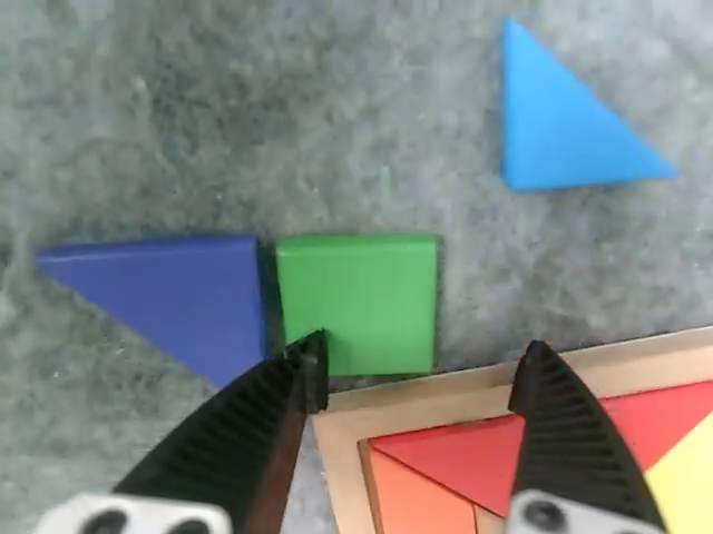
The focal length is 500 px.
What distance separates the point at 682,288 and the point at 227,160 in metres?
0.12

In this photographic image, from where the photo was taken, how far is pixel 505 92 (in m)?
0.11

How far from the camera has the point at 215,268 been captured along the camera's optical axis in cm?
11.1

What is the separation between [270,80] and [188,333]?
0.06 m

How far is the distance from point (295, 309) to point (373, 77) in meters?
0.06

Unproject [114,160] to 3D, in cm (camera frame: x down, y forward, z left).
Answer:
(-2.3, 10.9, 5.5)

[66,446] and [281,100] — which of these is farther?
[66,446]

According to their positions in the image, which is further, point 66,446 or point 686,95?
point 66,446

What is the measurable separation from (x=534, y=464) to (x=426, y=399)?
45 millimetres

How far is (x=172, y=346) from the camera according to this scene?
119 mm

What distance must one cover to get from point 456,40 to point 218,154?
0.183ft

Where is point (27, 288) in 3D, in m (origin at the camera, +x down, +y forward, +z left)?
(0.005, 0.117, 0.079)

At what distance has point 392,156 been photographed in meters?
0.11

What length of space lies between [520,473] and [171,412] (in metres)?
0.09

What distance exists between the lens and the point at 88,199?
0.11 metres

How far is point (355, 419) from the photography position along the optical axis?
0.13m

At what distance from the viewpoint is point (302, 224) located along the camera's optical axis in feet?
0.38

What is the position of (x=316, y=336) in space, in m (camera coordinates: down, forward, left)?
(0.016, 0.115, 0.012)

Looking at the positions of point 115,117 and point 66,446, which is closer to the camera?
point 115,117

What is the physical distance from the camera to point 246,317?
0.382 feet

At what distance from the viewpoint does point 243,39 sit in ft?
0.34
